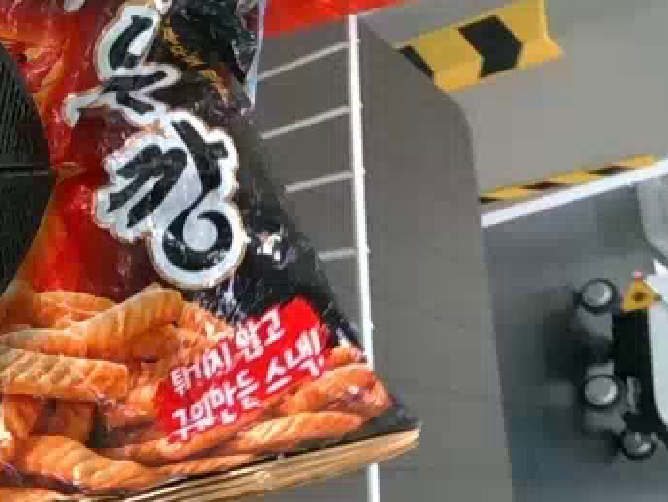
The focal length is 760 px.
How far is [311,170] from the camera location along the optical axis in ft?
2.425

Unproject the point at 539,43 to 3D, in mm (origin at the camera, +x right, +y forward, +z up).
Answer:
(392, 1433, 398)

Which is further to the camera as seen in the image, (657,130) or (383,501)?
(657,130)

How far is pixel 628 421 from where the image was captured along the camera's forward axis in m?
3.456

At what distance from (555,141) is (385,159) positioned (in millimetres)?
1105

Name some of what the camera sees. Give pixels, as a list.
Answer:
- crinkled black-and-red snack bag (141, 383)

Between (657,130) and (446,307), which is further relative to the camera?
(657,130)

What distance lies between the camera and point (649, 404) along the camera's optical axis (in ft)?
10.862

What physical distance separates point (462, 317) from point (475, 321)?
0.041m

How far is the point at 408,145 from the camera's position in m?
0.929

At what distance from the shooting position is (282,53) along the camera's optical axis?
28.89 inches

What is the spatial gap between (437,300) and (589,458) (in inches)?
110.28

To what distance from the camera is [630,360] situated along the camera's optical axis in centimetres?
341.9

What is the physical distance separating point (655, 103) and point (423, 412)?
115.1 cm

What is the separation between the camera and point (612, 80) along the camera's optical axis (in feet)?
5.171

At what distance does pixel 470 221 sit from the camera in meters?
1.055

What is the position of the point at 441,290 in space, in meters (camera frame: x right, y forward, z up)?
(0.128, 0.934, -0.046)
